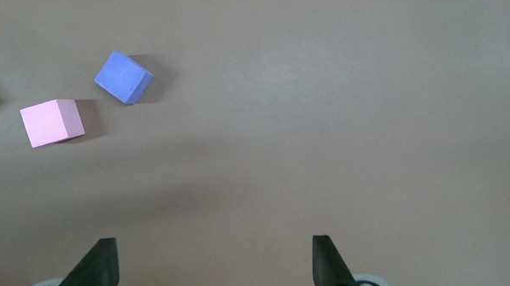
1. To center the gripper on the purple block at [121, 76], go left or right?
Left
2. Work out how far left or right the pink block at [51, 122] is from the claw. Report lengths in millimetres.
271 millimetres to the left
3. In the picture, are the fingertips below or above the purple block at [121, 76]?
Below
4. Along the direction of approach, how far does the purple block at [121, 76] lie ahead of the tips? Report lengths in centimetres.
About 35.2 centimetres
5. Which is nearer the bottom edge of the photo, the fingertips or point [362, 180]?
The fingertips
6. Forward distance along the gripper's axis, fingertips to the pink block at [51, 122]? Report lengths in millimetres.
About 344 millimetres
